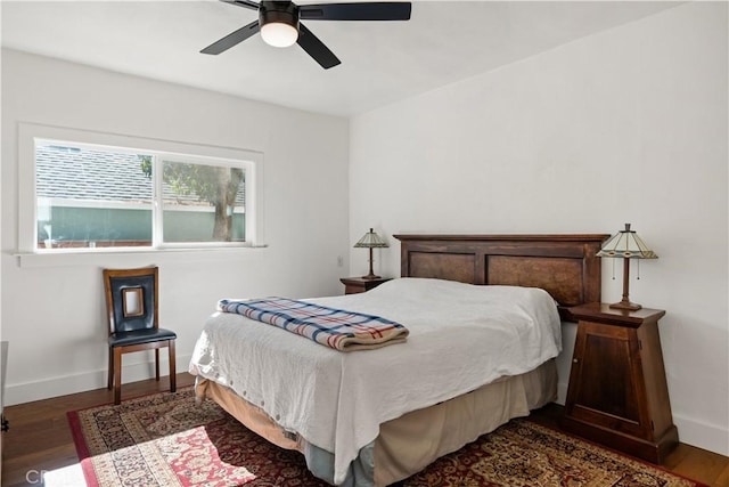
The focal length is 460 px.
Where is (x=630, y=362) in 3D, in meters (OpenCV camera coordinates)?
(1.49, 0.66, 2.55)

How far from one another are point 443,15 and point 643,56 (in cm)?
130

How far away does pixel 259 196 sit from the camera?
15.1ft

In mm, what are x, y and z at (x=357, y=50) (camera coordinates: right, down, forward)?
(-54, -1403, 3326)

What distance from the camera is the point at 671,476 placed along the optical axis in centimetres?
232

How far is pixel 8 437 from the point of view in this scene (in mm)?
2770

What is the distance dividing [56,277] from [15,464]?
1515 millimetres

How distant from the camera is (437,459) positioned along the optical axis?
2.43 metres

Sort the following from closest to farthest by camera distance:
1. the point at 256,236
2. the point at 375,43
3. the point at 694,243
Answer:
1. the point at 694,243
2. the point at 375,43
3. the point at 256,236

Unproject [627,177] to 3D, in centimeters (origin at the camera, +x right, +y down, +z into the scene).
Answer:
(171, -43, 296)

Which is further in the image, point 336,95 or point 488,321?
point 336,95

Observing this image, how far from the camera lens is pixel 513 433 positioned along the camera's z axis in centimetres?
278

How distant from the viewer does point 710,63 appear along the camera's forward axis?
2.62 meters

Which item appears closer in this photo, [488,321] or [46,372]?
[488,321]

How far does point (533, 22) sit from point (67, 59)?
3401mm

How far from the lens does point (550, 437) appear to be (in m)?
2.74

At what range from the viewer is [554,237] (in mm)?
3256

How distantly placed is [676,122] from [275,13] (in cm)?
240

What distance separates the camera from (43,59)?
3.43m

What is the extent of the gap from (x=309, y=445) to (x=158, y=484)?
80cm

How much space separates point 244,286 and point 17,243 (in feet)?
6.05

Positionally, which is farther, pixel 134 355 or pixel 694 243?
pixel 134 355

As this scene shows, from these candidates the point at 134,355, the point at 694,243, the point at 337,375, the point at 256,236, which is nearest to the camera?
the point at 337,375
